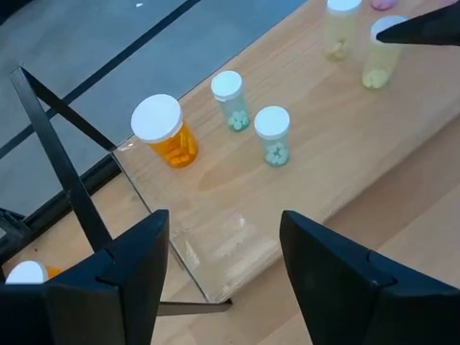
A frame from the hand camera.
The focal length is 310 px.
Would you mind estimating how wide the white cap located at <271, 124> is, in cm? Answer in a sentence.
From the image, the width of the white cap located at <271, 124> is estimated at 2.5 cm.

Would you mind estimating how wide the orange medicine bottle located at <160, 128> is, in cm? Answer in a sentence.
From the image, the width of the orange medicine bottle located at <160, 128> is estimated at 3.9 cm.

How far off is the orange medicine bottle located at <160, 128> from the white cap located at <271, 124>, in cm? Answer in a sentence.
From the white cap located at <271, 124> to the orange medicine bottle located at <160, 128> it is 9.0 cm.

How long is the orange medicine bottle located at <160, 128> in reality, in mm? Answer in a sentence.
Physically, the orange medicine bottle located at <160, 128> is about 75 mm in length.

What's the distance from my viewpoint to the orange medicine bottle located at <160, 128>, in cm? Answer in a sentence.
From the viewpoint of this photo, the orange medicine bottle located at <160, 128> is 25.7 cm away.

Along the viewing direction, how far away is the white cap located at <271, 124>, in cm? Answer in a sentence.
Looking through the camera, the white cap located at <271, 124> is about 23.2 cm away.

